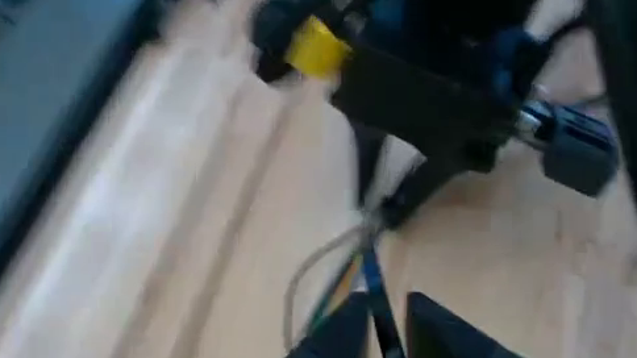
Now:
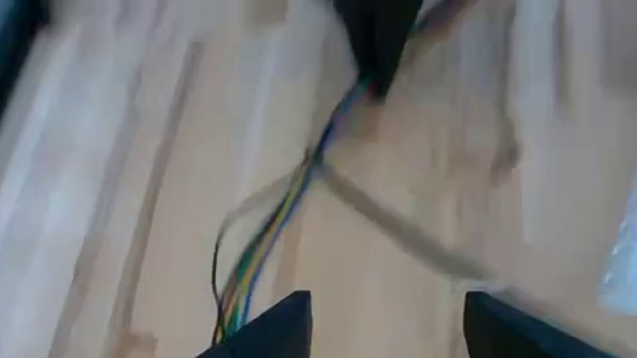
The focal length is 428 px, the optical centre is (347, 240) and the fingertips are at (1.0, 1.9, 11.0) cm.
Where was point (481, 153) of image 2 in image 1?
[615, 245]
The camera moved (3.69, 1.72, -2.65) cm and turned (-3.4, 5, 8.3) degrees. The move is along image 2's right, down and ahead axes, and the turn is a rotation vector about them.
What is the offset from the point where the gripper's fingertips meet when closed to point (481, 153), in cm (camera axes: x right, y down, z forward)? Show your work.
Same point in image 1: (615, 245)
Lens distortion: small
With the camera's turn undone = (615, 245) rotated by (3.4, -5, -8.3) degrees = (563, 186)
Disparity in x = 563 - 481 = 82 px
Pixels from centre = 563 - 347 = 216 px
Depth = (focal length × move right - pixels from centre × move ahead) / disparity = (428 × 3.69 - 216 × (-2.65)) / 82 = (1579.32 - (-572.4)) / 82 = 2151.72 / 82 = 26.2 cm
Right of the camera = (x - centre x) × depth / focal length = (481 - 347) × 26.2 / 428 = 8.2 cm
Down from the camera = (y - centre y) × depth / focal length = (153 - 240) × 26.2 / 428 = -5.3 cm
From the fingertips = (right, down, depth) - fingertips = (8.2, -5.3, 26.2) - (1.0, 1.9, 11.0) = (7.2, -7.2, 15.2) cm
Between the fingers? no
